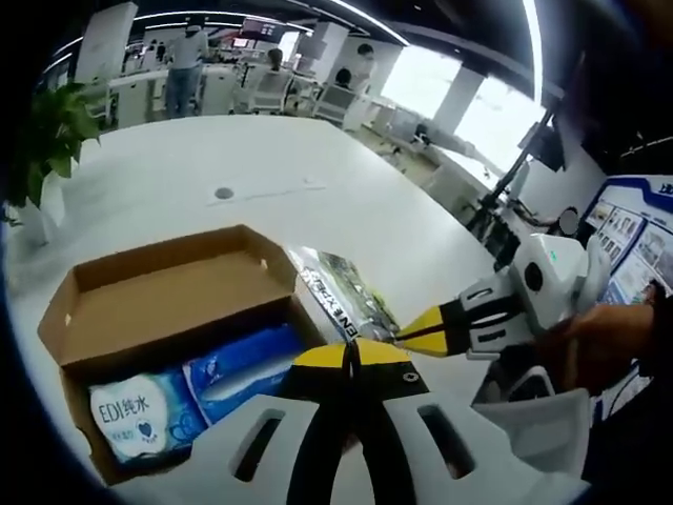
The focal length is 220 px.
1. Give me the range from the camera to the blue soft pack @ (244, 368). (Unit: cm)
About 16.5 cm.
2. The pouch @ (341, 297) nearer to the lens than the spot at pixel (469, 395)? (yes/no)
Yes.
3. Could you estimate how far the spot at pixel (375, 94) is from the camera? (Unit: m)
Close to 4.760 m.
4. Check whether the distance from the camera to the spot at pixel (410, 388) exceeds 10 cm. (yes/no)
No.
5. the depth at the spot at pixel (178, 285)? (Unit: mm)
The spot at pixel (178, 285) sits about 209 mm away.
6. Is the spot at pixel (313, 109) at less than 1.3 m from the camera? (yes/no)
No.
